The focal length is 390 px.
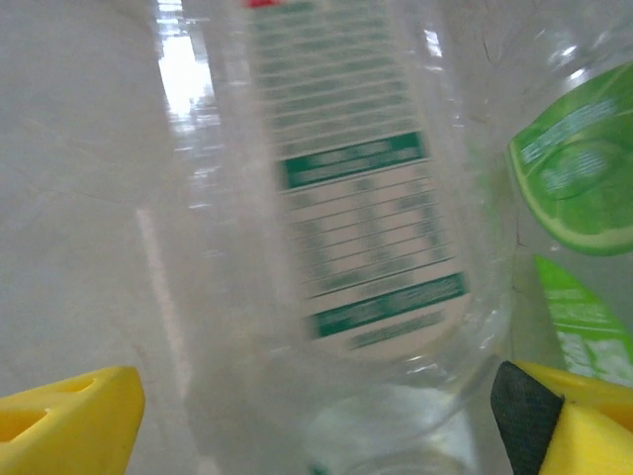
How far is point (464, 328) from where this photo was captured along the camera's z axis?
0.398 feet

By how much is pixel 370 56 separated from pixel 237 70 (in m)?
0.048

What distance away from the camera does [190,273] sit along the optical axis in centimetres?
13.1

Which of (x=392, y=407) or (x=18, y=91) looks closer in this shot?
(x=392, y=407)

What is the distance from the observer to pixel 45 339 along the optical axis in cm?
13.2

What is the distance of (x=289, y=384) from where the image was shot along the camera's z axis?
12.3 cm

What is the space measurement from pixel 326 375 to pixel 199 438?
4.5 centimetres

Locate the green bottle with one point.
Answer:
(584,168)

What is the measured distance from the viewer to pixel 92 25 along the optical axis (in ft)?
0.488

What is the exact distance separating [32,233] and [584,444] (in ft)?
0.548

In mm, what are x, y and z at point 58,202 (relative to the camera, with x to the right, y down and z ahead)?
(-91, -13, 139)

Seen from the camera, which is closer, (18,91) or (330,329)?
(330,329)

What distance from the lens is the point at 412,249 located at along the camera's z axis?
126 millimetres

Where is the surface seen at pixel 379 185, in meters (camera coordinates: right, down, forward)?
(0.023, -0.018, 0.130)

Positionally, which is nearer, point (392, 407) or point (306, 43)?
point (392, 407)

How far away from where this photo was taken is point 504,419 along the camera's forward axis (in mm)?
88

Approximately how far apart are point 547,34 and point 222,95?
0.380ft

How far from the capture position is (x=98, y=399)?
7.6cm

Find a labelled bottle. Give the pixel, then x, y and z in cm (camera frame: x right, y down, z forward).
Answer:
[366,247], at (1.8, 0.3, 12.7)
